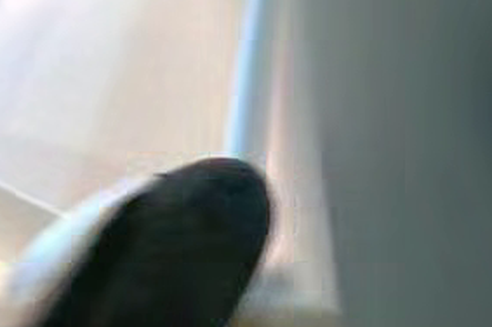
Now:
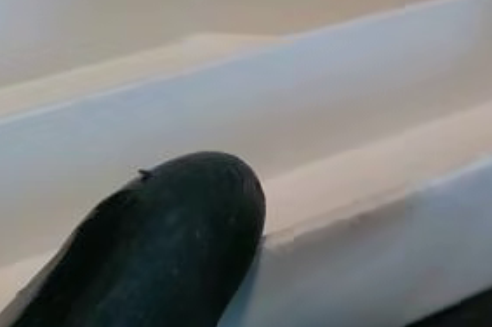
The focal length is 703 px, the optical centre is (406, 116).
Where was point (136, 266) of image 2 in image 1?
on the gripper
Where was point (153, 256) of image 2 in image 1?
on the gripper
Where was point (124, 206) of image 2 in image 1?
on the gripper
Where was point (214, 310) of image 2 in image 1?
on the gripper
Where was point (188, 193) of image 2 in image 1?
on the gripper
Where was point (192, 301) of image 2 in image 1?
on the gripper
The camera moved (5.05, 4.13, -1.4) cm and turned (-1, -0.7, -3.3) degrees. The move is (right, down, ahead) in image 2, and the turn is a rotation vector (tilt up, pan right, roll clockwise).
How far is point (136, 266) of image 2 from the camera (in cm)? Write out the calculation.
In image 1: it moves with the camera, so can't triangulate
Depth by eye ≈ 6.9 cm
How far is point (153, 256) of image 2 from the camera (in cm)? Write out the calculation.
In image 1: it moves with the camera, so can't triangulate
Depth by eye ≈ 7.1 cm
